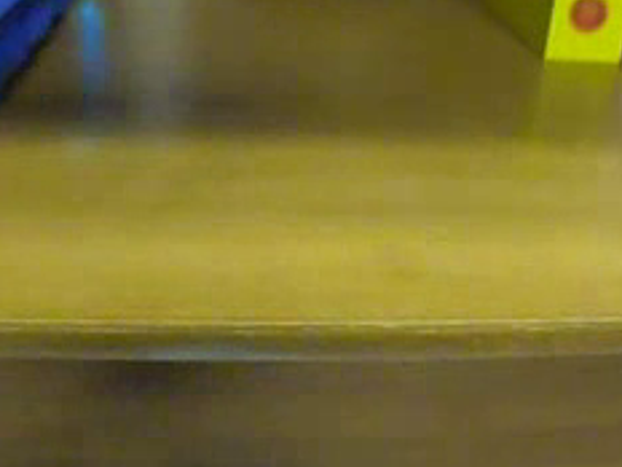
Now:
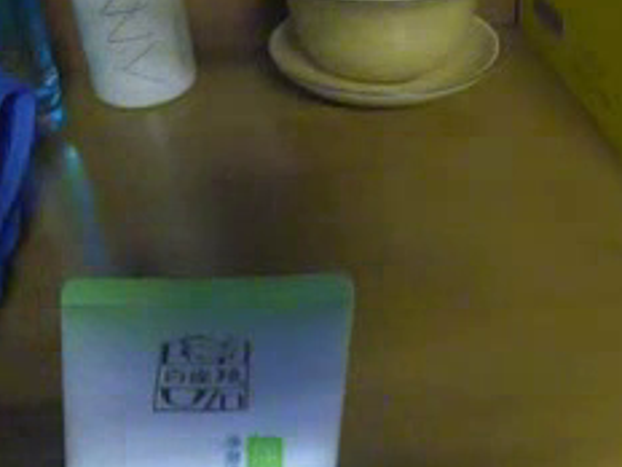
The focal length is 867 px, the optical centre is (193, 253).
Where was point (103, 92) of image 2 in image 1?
out of view
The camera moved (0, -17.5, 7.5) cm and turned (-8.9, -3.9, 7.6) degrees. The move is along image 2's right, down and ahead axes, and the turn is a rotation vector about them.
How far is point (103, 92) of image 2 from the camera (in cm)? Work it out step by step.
In image 1: out of view, so can't triangulate
Depth ~ 34.3 cm
